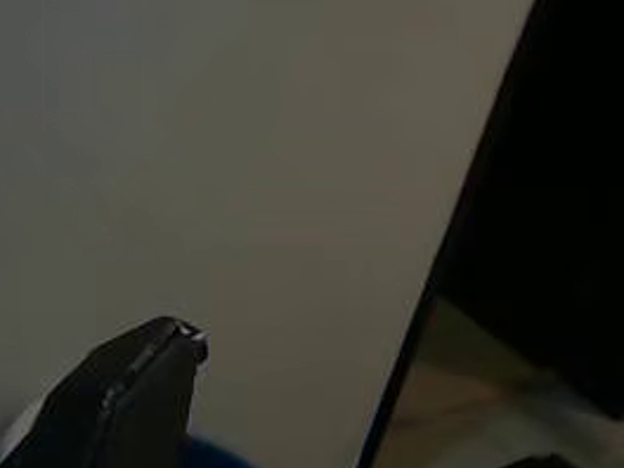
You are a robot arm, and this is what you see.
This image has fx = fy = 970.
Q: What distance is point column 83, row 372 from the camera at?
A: 95 mm.
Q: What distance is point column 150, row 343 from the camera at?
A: 101 mm.
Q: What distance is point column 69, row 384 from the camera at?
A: 93 mm.
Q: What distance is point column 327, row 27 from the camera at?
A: 924 mm.
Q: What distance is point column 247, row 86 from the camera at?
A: 894 mm.
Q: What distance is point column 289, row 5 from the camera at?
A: 885 mm.
